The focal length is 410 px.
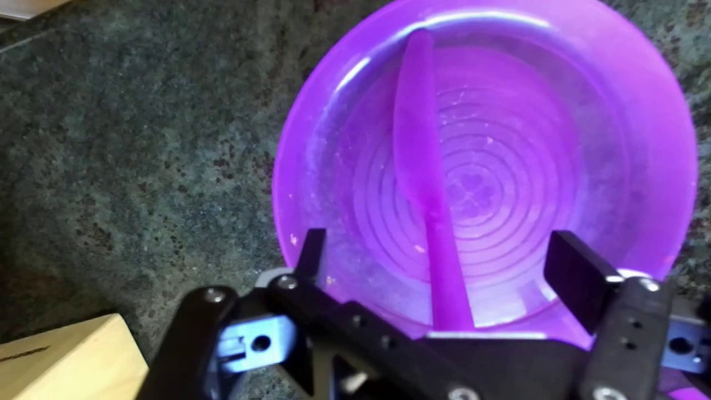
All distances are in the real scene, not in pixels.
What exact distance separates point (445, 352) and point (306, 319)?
33mm

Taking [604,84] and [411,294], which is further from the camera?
[411,294]

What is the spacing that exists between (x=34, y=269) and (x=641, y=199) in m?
0.372

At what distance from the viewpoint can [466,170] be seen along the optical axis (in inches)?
7.74

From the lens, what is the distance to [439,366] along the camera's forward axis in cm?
7.5

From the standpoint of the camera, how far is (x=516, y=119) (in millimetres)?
190

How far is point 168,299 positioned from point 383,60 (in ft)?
0.717

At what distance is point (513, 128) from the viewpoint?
0.627 ft

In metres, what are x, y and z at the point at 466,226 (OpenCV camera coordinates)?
(0.054, 0.012, 0.204)

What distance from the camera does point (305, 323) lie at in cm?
9.7

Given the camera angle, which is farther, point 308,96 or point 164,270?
point 164,270

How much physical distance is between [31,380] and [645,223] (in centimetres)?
31.6

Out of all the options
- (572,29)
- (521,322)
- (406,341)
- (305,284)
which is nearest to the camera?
(406,341)

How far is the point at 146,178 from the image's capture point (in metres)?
0.261

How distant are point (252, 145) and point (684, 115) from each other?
0.216m

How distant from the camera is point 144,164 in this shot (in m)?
0.258

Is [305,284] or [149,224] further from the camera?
[149,224]

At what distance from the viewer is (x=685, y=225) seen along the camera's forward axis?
179mm

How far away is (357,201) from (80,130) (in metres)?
0.186

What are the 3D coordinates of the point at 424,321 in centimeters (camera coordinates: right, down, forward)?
(3.5, 6.4, 21.9)

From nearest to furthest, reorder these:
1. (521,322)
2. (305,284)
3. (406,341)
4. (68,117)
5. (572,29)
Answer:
(406,341) → (305,284) → (572,29) → (521,322) → (68,117)

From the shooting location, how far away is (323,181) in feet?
0.663

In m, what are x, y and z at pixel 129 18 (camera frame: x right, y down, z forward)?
(-0.133, -0.107, 0.236)
